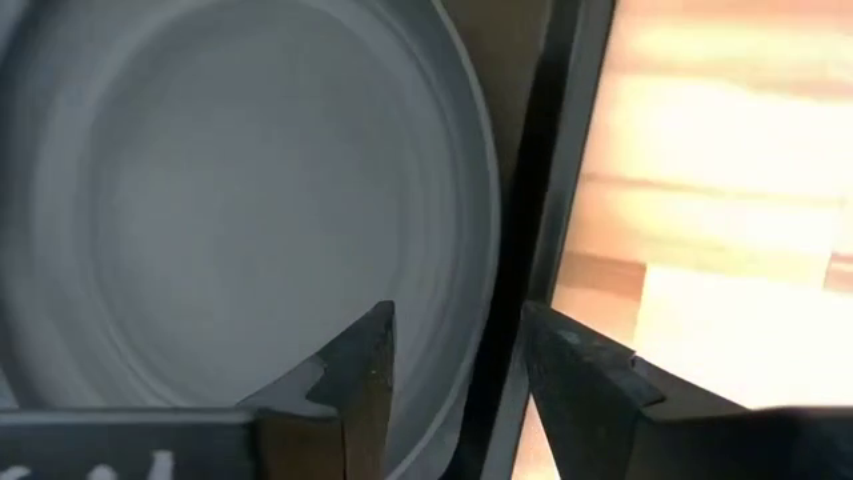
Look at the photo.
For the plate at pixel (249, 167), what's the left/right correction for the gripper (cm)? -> Best guess: 8.7 centimetres left.
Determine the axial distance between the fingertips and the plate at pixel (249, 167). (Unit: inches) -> Approx. 3.6 inches.
